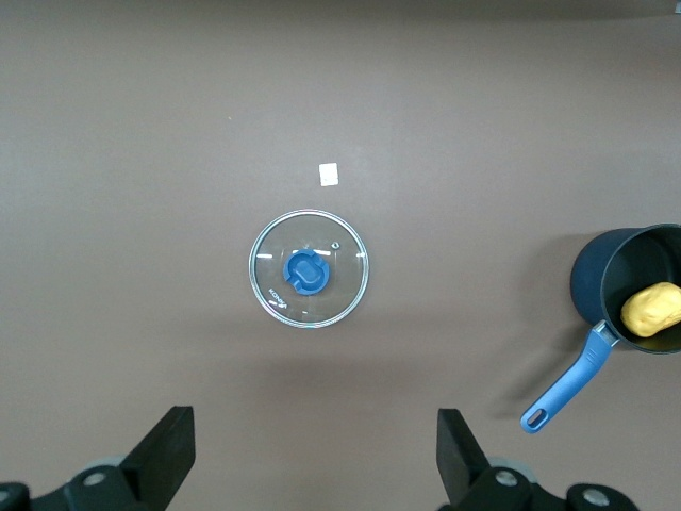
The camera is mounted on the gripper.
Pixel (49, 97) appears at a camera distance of 0.575 metres.
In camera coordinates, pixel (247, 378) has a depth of 0.611 metres.
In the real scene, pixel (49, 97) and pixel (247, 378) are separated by 0.488 metres, point to point.
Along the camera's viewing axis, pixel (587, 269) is 0.562 metres out.
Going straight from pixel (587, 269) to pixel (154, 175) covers 0.620 metres.
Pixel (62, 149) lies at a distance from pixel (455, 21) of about 0.585 metres.
